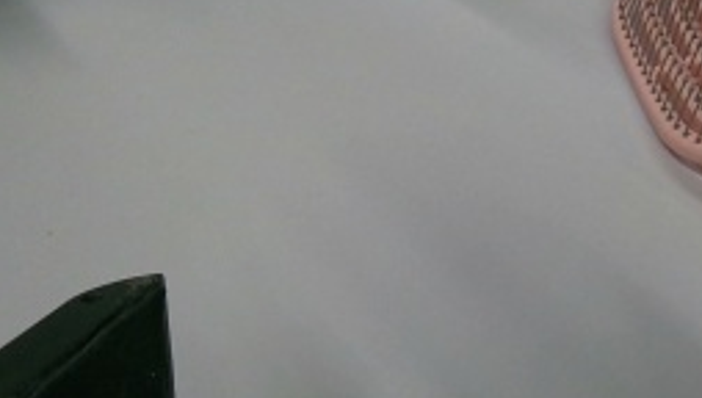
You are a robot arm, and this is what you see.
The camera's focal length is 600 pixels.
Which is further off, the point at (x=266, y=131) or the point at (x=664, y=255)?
The point at (x=266, y=131)
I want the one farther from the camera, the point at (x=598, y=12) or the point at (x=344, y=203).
The point at (x=598, y=12)
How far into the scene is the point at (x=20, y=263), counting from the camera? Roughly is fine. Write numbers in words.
Nineteen centimetres
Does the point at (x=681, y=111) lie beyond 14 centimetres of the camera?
Yes
